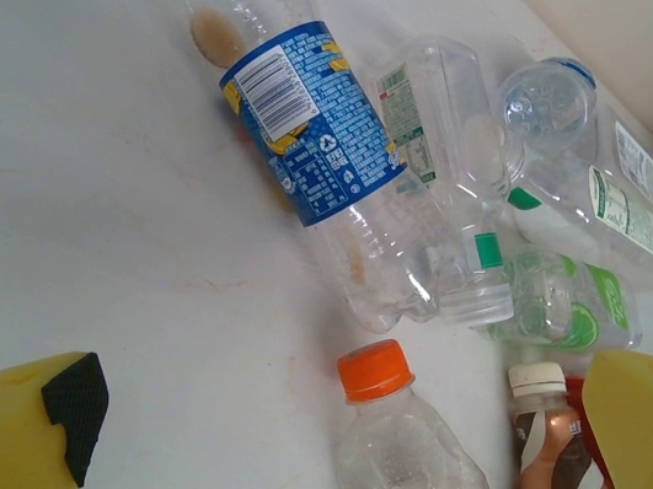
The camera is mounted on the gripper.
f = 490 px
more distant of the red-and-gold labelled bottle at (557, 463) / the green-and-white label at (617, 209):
The green-and-white label
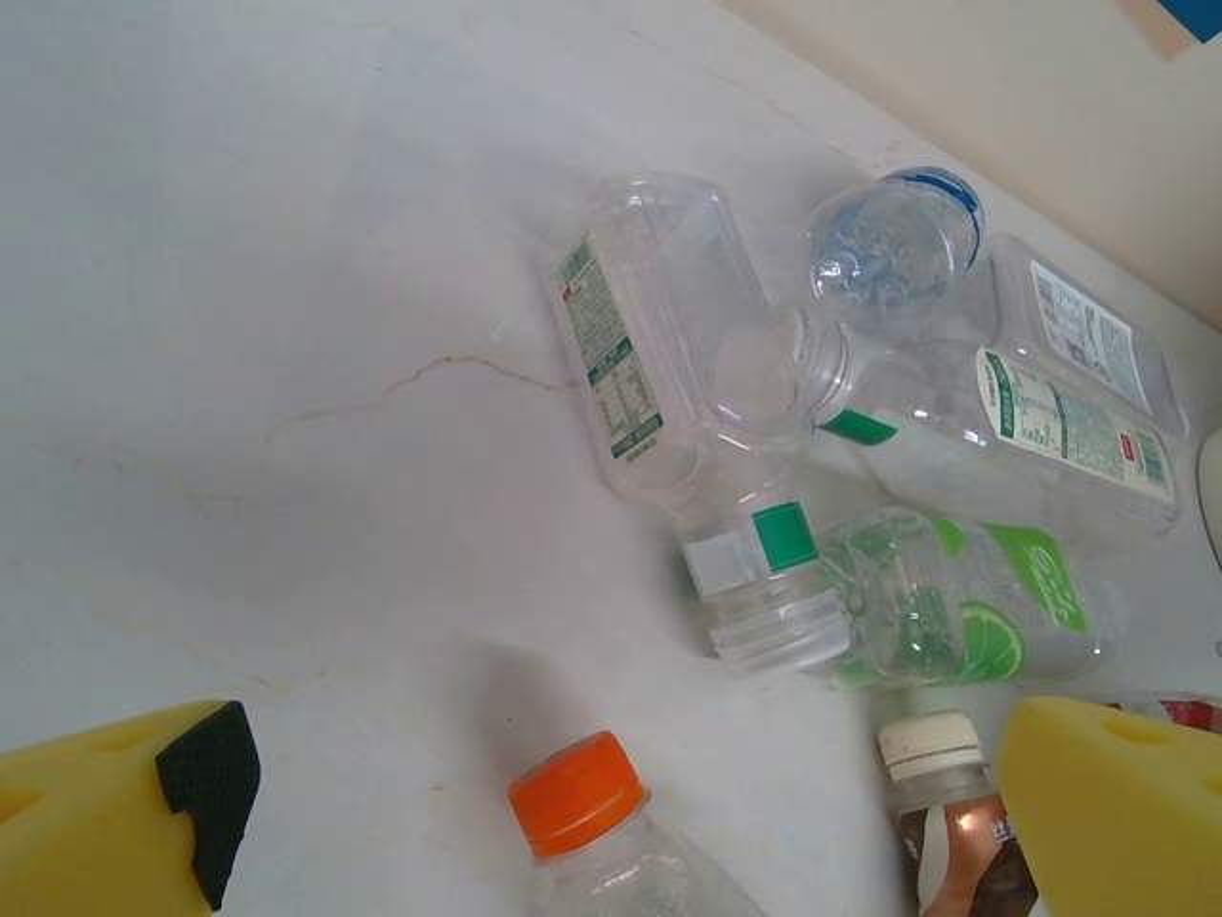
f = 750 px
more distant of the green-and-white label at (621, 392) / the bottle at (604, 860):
The green-and-white label
